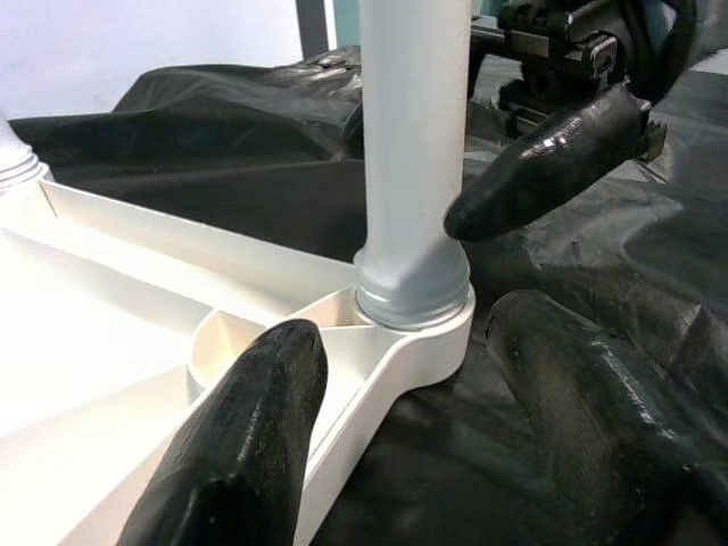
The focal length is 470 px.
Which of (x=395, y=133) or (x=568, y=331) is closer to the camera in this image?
(x=568, y=331)

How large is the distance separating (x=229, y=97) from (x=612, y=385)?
49.5cm

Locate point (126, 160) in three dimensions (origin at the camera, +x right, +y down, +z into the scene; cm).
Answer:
(-21.3, -9.7, 40.4)

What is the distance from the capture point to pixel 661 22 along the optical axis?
0.164 metres

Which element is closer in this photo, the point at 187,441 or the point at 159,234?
the point at 187,441

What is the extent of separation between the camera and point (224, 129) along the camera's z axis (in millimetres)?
425

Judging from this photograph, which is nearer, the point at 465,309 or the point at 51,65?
the point at 465,309

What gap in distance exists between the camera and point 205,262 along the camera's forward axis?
27.6 cm

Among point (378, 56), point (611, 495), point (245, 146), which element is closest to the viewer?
point (611, 495)

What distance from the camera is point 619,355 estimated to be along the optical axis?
0.068 m

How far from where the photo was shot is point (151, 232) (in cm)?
29.0

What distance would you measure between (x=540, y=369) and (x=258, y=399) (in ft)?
0.155

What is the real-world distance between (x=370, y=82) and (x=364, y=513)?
0.159 metres

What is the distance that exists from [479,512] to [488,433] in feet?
0.114

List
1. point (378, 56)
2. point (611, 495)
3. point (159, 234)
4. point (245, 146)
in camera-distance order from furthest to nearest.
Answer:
1. point (245, 146)
2. point (159, 234)
3. point (378, 56)
4. point (611, 495)

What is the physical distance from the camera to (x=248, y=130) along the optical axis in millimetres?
427

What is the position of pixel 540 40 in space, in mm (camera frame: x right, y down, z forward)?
(65, -88, 174)

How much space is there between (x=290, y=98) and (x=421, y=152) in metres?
0.373

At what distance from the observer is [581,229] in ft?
1.041

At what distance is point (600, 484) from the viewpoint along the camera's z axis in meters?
0.063

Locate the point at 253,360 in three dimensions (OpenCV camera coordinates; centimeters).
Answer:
(-1.9, 1.5, 7.8)

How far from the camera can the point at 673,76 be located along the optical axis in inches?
6.65

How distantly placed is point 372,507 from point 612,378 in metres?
0.135
